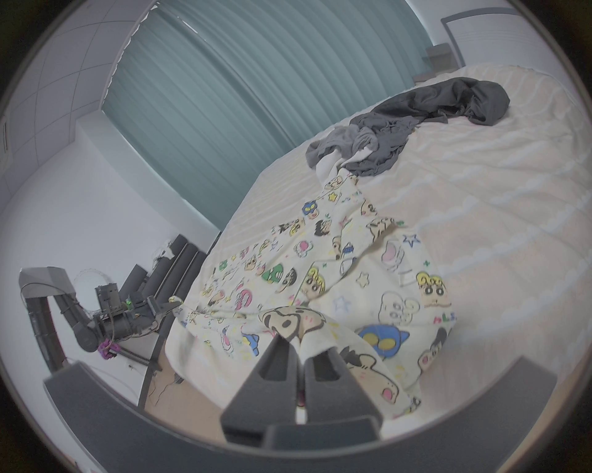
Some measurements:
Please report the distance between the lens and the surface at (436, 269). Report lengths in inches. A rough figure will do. 6 in.
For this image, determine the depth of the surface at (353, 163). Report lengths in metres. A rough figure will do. 0.37 m.
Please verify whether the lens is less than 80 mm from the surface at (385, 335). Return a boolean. False
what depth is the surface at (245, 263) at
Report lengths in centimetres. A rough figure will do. 40 cm.
